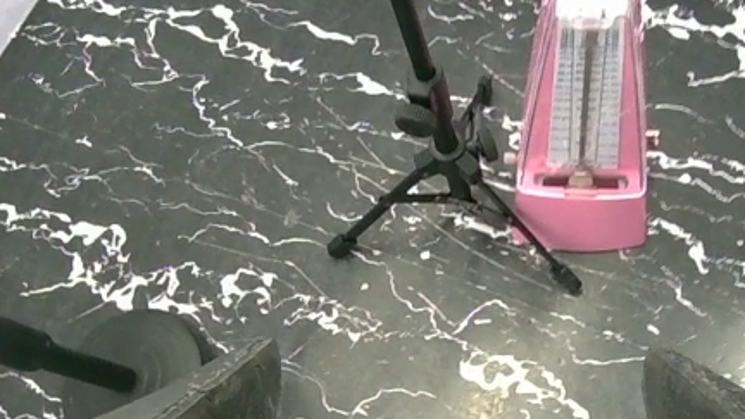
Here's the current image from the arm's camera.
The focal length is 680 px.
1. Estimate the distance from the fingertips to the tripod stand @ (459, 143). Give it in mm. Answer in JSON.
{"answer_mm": 277}
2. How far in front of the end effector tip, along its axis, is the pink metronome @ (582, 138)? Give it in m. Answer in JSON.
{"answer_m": 0.222}
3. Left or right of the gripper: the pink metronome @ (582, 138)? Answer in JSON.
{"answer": "right"}
